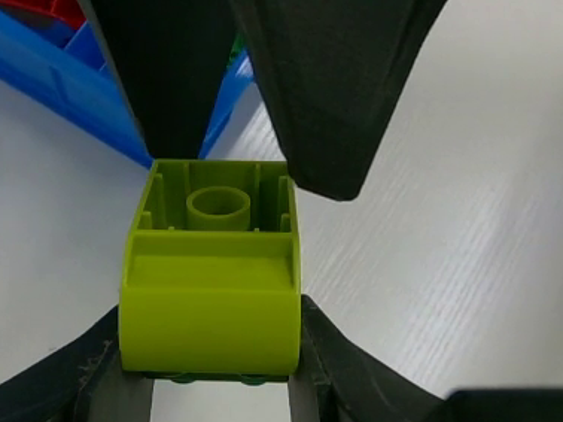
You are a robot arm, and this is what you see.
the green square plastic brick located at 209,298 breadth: 3 cm
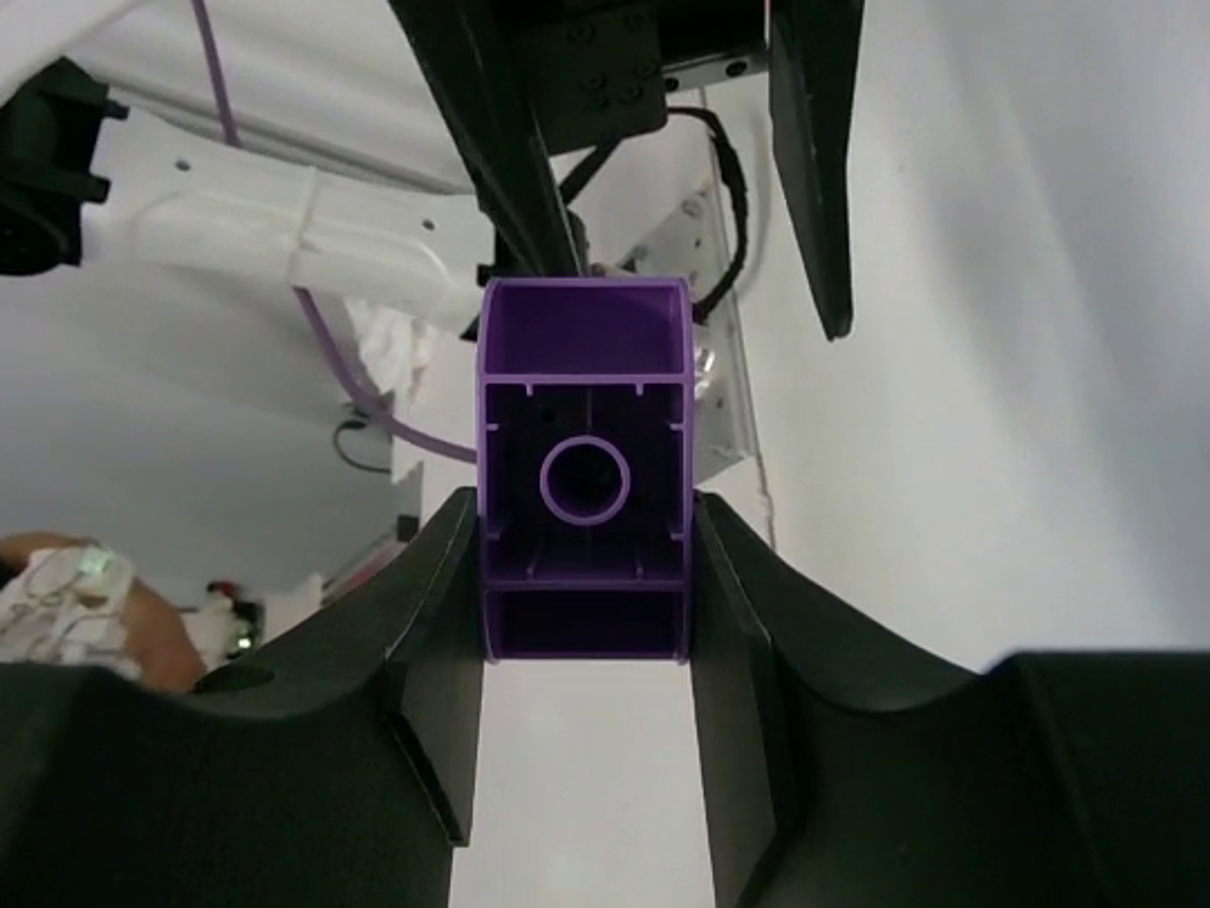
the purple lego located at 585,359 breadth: 3 cm
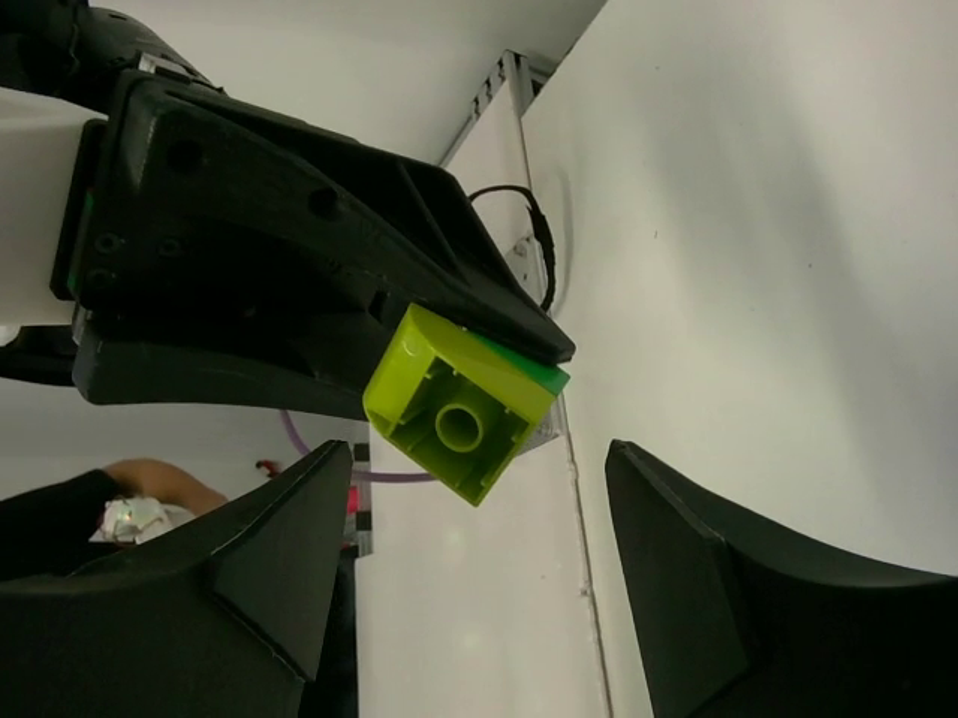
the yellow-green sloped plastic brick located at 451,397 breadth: 4 cm
